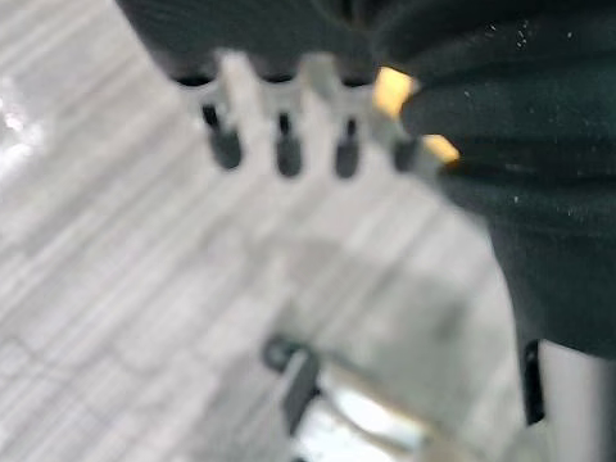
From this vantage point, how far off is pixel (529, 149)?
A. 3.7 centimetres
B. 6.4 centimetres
B. 6.4 centimetres
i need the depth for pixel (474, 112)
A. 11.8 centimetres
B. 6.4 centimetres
B. 6.4 centimetres
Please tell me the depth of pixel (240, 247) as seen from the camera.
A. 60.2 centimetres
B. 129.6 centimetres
A. 60.2 centimetres
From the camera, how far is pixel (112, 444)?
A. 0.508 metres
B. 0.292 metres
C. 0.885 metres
A. 0.508 metres
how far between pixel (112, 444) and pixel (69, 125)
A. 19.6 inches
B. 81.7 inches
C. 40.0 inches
A. 19.6 inches
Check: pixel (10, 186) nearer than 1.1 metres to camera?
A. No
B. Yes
B. Yes
